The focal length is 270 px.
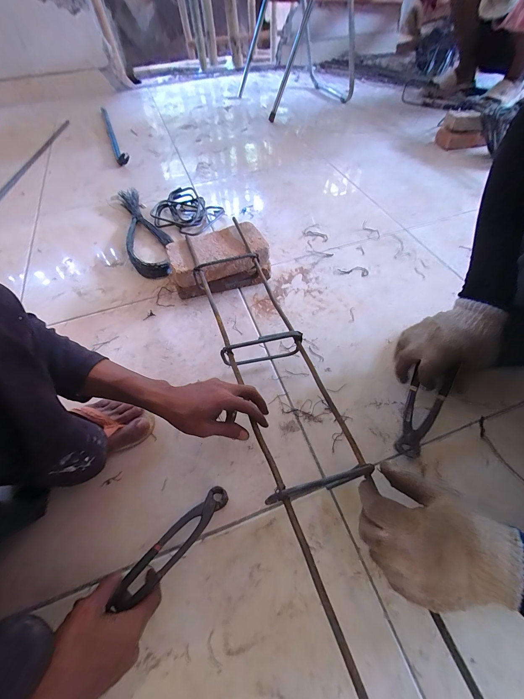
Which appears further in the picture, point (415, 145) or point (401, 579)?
point (415, 145)

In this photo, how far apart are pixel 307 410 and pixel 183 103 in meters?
1.442

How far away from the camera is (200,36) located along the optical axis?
64.65 inches

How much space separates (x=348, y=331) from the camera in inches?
22.19

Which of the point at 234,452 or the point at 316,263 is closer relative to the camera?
the point at 234,452

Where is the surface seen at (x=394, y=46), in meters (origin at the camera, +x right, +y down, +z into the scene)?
(0.754, -1.729, 1.541)

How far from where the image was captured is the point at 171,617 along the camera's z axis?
0.332 m

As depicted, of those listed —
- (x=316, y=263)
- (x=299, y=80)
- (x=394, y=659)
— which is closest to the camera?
(x=394, y=659)

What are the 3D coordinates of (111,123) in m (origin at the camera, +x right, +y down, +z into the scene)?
(-0.604, -0.910, 1.086)

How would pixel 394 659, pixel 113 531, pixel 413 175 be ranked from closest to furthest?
1. pixel 394 659
2. pixel 113 531
3. pixel 413 175

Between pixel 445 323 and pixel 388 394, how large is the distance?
14.8cm

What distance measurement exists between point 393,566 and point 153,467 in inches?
13.60

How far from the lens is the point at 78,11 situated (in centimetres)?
100.3

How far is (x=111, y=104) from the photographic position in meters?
1.164

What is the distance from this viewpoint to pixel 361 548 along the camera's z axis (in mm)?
363

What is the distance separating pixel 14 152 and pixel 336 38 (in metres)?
1.479

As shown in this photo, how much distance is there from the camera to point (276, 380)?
0.512 meters

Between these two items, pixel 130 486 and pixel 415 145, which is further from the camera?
pixel 415 145

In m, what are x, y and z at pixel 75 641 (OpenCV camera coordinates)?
(-0.165, 0.259, 0.240)

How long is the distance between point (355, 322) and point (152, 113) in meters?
1.306

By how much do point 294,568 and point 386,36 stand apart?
2503 millimetres

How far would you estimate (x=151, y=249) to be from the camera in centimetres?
71.3

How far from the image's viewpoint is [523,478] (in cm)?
39.9
